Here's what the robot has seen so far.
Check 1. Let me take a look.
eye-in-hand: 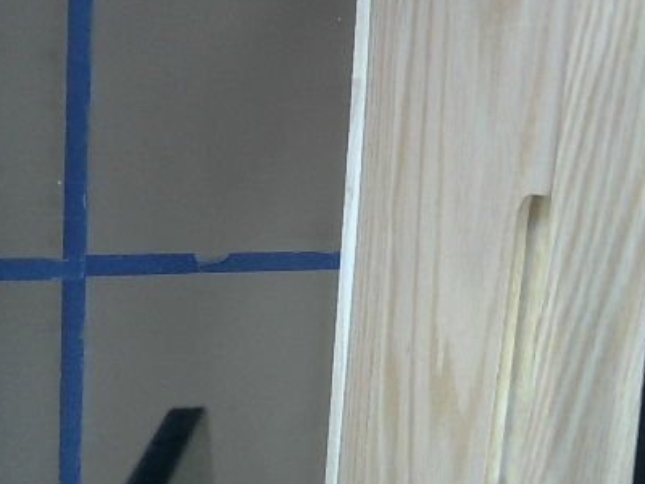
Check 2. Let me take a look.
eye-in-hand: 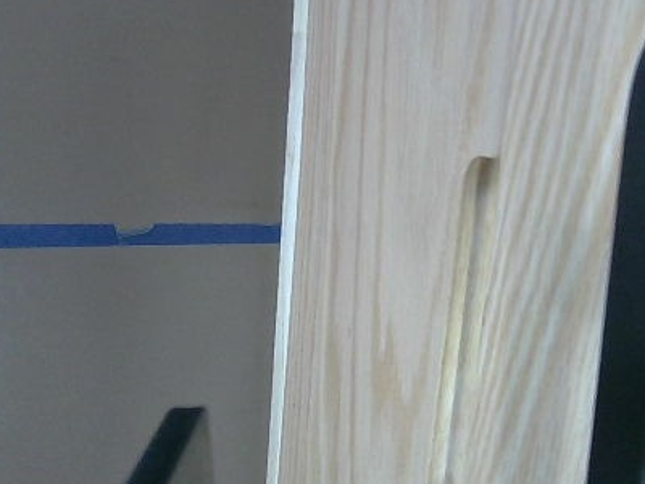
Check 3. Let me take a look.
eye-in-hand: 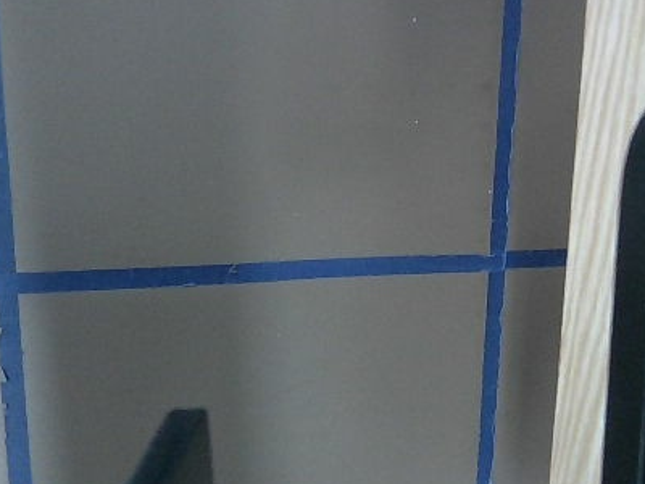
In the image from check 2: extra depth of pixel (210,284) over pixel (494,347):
145 millimeters
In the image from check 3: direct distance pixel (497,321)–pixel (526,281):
27 millimeters
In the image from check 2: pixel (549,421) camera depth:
196 millimeters
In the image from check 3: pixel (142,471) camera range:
121 millimeters
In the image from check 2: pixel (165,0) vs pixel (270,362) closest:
Pixel (165,0)
